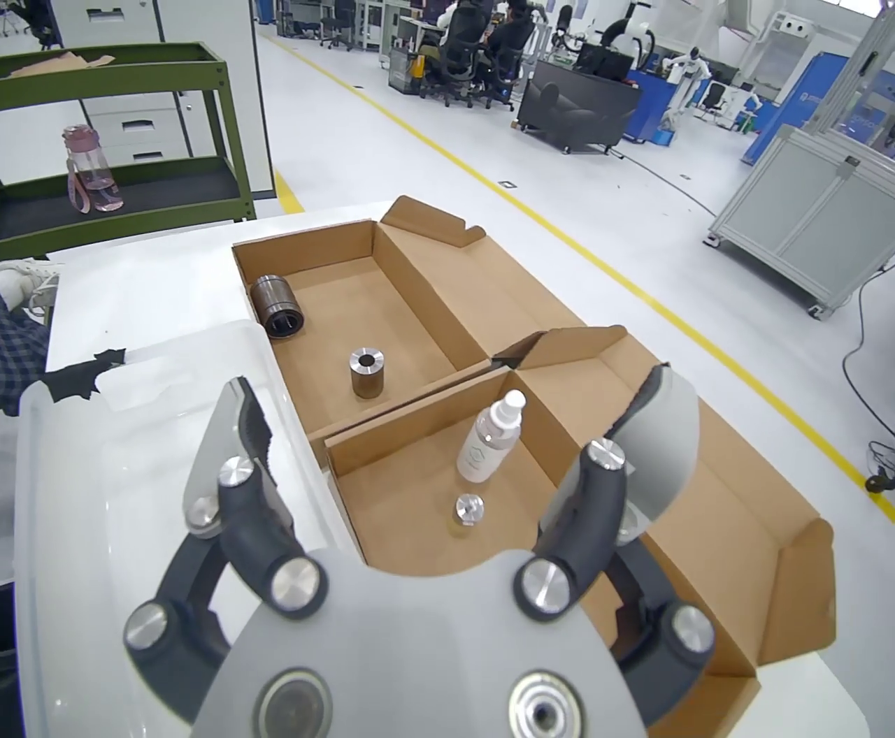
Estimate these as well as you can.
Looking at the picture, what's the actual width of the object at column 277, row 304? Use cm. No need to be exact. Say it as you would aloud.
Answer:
Five centimetres.
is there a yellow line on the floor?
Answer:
yes, a yellow line runs across the floor.
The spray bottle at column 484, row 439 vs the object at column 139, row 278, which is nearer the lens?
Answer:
The spray bottle.
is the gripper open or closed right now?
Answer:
the gripper is open, with its fingers spread wide apart.
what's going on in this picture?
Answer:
a gripper is held over two open cardboard boxes with metal parts and a small clear bottle in them, in a bright workshop with desks and people in the background.
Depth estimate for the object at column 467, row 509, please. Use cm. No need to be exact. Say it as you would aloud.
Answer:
Thirty centimetres.
